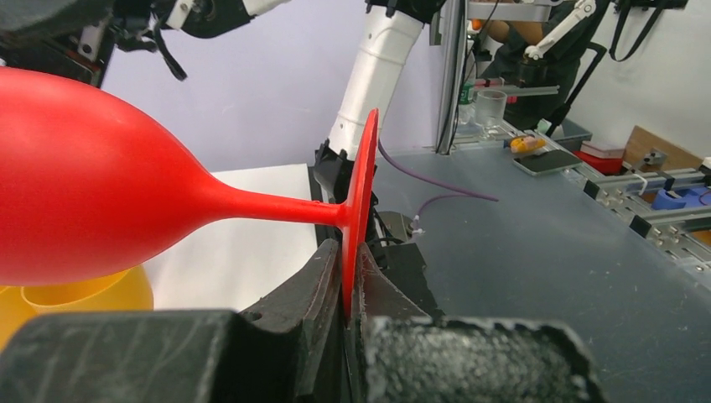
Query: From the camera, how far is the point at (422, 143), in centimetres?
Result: around 87.2 centimetres
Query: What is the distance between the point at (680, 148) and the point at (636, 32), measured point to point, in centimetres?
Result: around 73.3 centimetres
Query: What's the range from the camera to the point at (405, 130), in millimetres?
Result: around 848 millimetres
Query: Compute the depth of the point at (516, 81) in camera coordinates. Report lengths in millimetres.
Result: around 1352 millimetres
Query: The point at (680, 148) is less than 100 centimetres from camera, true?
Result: no
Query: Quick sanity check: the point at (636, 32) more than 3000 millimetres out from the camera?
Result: no
